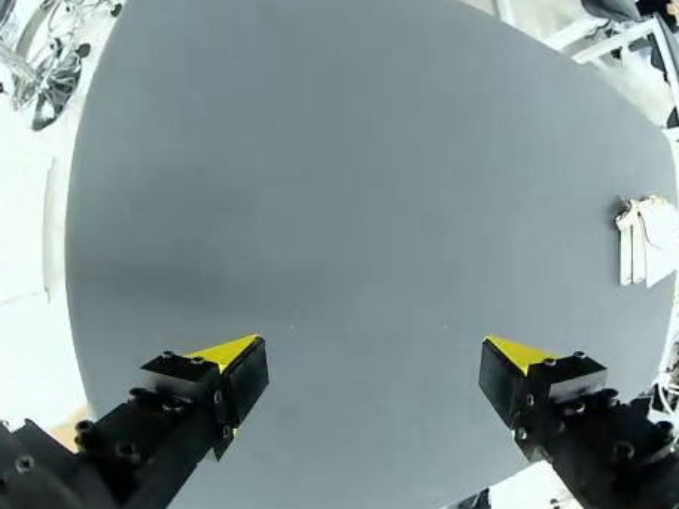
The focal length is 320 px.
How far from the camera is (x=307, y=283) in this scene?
10.68 inches

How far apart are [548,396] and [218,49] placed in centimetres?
33.6

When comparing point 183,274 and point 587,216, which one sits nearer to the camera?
point 183,274

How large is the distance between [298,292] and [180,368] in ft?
0.632

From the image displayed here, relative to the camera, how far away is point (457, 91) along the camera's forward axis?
0.292m

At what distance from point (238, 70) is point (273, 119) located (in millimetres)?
62

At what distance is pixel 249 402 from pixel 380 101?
0.898 ft

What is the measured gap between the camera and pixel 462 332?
308 mm

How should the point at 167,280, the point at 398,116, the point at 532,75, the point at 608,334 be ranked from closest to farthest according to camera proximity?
the point at 167,280
the point at 398,116
the point at 532,75
the point at 608,334

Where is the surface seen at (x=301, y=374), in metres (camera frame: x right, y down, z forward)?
(-0.036, 0.110, 0.275)

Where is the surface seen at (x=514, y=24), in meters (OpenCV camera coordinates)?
(0.885, -1.196, 1.125)

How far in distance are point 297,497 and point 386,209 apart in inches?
13.29

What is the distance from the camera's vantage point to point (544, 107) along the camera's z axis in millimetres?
322

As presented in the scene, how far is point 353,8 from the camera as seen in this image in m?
0.262

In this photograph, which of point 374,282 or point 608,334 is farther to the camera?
point 608,334

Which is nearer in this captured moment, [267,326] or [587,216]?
[267,326]

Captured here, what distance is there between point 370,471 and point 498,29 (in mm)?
579

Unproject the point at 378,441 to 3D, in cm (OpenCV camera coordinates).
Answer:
(3.7, 20.3, 29.7)

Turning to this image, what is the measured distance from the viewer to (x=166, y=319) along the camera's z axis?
24.6cm

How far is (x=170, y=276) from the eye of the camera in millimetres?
245

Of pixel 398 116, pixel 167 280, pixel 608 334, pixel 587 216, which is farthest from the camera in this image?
pixel 608 334

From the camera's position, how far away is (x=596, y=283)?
36.3 centimetres

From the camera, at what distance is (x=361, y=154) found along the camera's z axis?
27.4 cm
